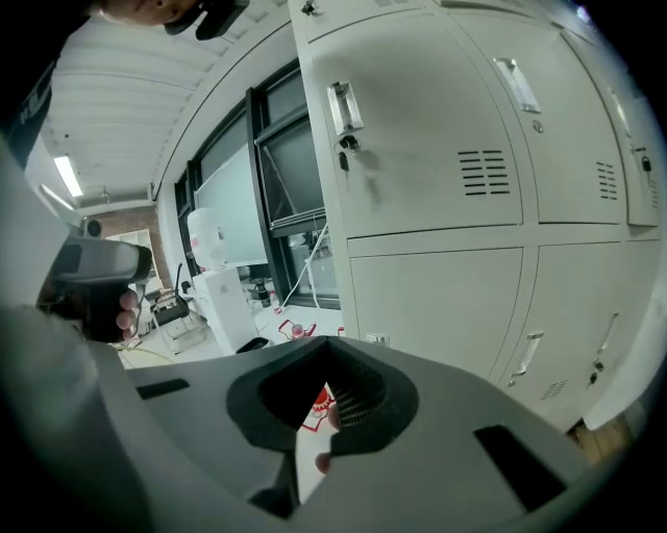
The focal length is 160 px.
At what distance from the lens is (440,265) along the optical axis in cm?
19.0

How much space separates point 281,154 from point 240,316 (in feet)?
4.608

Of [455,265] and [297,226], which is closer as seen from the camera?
[455,265]

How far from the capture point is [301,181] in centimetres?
116.6

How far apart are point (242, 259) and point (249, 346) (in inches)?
38.55

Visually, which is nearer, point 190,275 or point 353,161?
point 353,161

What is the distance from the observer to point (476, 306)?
6.89 inches

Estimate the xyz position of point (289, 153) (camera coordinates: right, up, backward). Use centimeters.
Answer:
(-36.2, 90.7, -113.3)

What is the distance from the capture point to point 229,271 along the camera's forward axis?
1.088m

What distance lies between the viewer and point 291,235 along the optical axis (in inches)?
55.15

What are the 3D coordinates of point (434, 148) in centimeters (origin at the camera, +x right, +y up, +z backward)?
(13.1, 14.7, -15.5)

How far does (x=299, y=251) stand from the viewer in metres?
1.393

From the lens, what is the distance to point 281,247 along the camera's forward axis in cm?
136.9

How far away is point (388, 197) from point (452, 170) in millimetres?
93

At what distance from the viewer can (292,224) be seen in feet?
3.903

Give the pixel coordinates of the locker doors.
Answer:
[438, 125]

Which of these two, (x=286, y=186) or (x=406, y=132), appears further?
(x=286, y=186)

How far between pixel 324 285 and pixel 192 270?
9.862 feet
